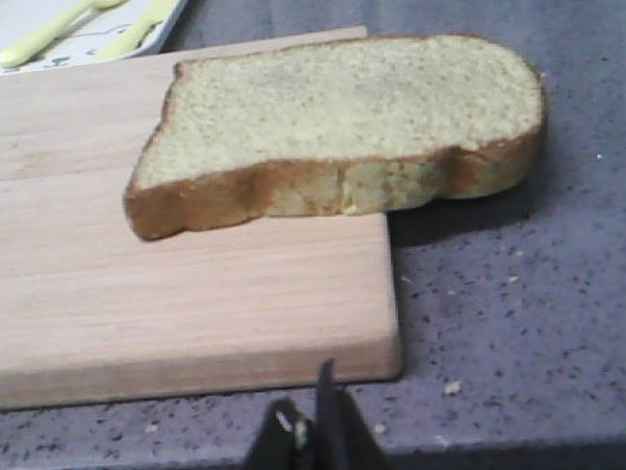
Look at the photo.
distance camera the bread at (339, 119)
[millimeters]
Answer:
about 245 mm
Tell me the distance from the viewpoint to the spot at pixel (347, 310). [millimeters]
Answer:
about 187 mm
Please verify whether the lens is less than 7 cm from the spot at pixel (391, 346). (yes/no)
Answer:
no
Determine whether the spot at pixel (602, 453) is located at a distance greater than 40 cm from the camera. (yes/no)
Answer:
no
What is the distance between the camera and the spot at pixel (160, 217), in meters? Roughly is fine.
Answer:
about 0.22 m
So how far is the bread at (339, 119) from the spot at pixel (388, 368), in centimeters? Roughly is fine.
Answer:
about 10 cm
